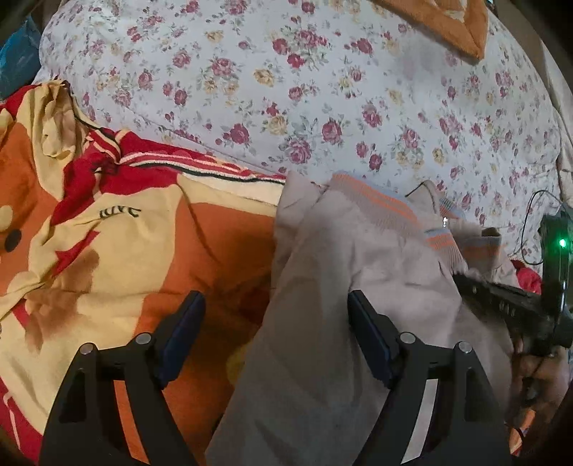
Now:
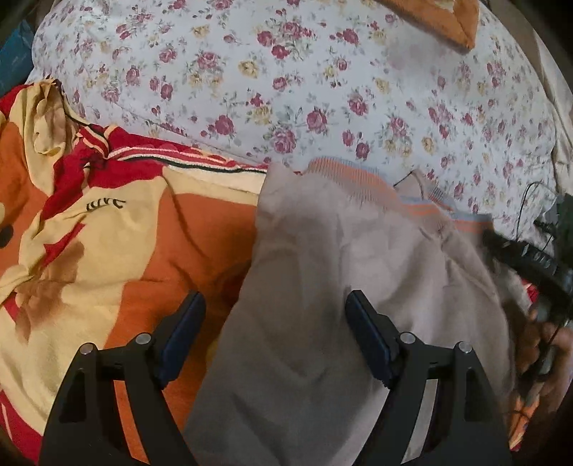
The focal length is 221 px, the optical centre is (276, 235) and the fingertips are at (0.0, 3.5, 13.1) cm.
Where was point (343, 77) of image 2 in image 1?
[357, 88]
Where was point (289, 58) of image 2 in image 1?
[305, 67]
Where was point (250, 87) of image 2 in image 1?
[265, 96]
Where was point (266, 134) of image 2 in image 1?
[282, 144]
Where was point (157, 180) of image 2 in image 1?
[171, 188]
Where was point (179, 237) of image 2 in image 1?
[197, 249]
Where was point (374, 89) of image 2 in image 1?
[388, 100]
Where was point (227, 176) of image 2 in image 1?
[242, 186]
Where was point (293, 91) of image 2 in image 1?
[308, 101]
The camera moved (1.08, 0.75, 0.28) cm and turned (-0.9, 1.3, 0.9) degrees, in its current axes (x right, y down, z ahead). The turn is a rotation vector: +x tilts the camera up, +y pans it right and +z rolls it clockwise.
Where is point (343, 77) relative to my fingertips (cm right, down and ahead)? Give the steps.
Match in image 1: (357, 88)
Lens distortion: too large to triangulate
Depth ≈ 21.2 cm
Right of the camera ≈ 8.2 cm
Down from the camera ≈ -19.4 cm
Offset = (right, down, depth) - fingertips = (8.2, -19.4, 21.2) - (0.0, 3.5, 13.1) = (8.2, -22.9, 8.1) cm
Between the fingers? no
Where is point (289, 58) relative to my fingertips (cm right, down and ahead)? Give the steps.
Match in image 1: (305, 67)
Lens distortion: too large to triangulate
Depth ≈ 20.3 cm
Right of the camera ≈ 1.6 cm
Down from the camera ≈ -21.3 cm
Offset = (right, down, depth) - fingertips = (1.6, -21.3, 20.3) - (0.0, 3.5, 13.1) = (1.6, -24.8, 7.2) cm
Between the fingers? no
